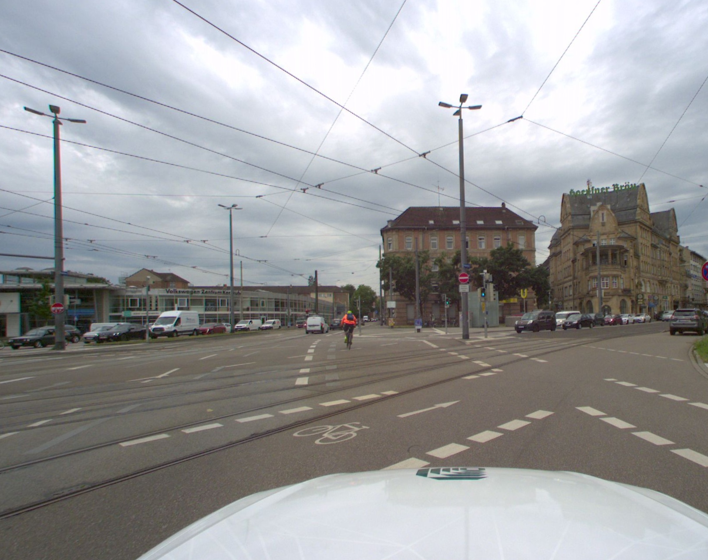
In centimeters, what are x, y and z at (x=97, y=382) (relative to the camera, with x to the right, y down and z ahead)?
(-610, 255, 1195)

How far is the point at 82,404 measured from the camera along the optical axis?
8.69 m

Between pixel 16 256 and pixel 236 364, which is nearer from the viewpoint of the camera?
pixel 236 364

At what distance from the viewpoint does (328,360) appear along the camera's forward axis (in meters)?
15.0

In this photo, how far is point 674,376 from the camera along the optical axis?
814cm

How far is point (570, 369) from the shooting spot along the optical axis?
9723 millimetres

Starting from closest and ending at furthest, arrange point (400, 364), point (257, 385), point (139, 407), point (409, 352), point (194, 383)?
point (139, 407) → point (257, 385) → point (194, 383) → point (400, 364) → point (409, 352)

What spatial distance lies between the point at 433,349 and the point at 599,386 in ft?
34.5

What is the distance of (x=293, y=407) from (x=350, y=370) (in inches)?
187

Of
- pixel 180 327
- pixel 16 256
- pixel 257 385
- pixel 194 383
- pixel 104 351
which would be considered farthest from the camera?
pixel 180 327

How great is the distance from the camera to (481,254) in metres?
66.0

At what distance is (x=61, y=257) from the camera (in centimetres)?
2912

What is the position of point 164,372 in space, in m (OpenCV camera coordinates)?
(-5.12, 2.63, 13.27)

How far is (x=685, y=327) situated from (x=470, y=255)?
39.0 meters

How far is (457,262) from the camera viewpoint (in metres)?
59.3

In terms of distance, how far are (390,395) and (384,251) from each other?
205 ft

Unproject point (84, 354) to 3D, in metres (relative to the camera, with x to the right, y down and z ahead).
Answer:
(-13.22, 3.84, 24.85)

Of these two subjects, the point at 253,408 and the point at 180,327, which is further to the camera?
the point at 180,327

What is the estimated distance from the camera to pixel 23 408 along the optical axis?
8.63 meters

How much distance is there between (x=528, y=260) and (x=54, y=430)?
220ft

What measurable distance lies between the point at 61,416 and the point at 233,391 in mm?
2531

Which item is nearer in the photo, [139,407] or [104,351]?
[139,407]

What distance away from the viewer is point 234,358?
54.6 ft
